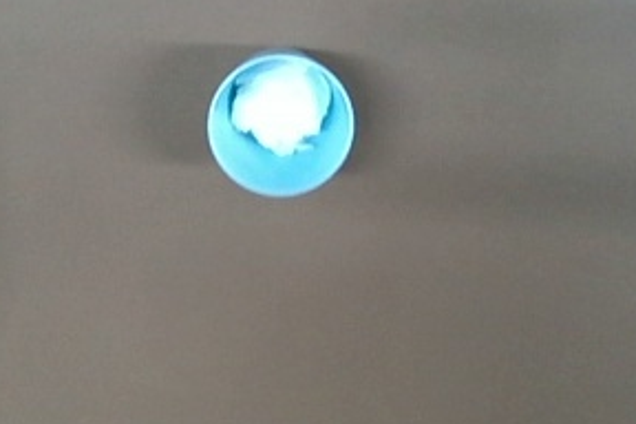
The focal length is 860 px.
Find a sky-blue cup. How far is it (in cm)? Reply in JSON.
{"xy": [272, 175], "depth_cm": 49.9}
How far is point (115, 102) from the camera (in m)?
0.537
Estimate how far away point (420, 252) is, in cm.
56.1
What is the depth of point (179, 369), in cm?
59.2
